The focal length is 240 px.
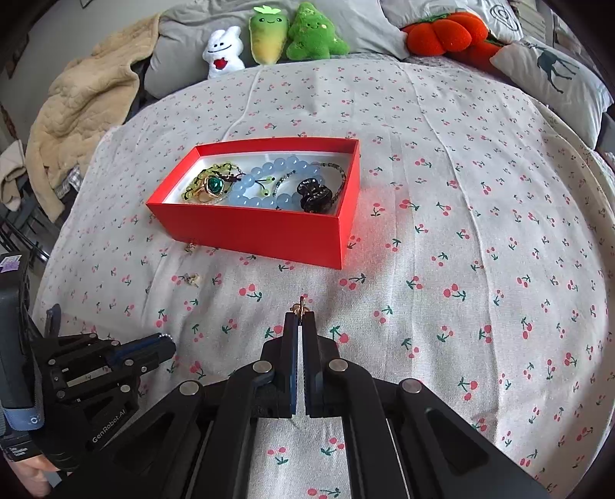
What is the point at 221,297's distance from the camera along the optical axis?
18.4cm

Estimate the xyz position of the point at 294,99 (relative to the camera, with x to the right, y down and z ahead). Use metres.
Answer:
(-0.010, -0.267, 0.330)

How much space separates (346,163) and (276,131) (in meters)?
0.158

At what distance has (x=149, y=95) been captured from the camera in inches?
25.60

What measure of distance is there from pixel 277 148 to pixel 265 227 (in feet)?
0.311

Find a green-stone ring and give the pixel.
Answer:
[213, 187]

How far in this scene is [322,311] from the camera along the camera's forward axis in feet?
0.533

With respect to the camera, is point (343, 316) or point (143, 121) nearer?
point (343, 316)

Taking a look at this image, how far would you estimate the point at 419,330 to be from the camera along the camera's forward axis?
0.455ft

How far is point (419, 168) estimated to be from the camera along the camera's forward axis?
0.716 ft

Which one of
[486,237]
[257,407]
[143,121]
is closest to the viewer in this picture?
[257,407]

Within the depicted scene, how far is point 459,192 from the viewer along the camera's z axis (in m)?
0.190

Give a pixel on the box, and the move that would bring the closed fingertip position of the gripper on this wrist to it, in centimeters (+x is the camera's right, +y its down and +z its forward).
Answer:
(268, 234), offset (-2.4, -5.4, 3.6)

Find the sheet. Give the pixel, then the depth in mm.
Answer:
[461, 191], 190 mm

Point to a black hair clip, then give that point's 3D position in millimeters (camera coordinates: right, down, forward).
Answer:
[313,195], at (9, -43, 156)

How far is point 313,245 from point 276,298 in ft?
0.162

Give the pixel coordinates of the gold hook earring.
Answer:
(300, 306)

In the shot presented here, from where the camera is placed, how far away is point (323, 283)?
17.5cm

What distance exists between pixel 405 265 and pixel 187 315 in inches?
7.07

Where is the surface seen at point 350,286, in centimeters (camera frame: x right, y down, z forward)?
(3.5, 1.9, 16.5)

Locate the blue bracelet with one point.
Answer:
(268, 184)

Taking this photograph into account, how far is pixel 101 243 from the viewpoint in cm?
25.0

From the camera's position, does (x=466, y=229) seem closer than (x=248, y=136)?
Yes
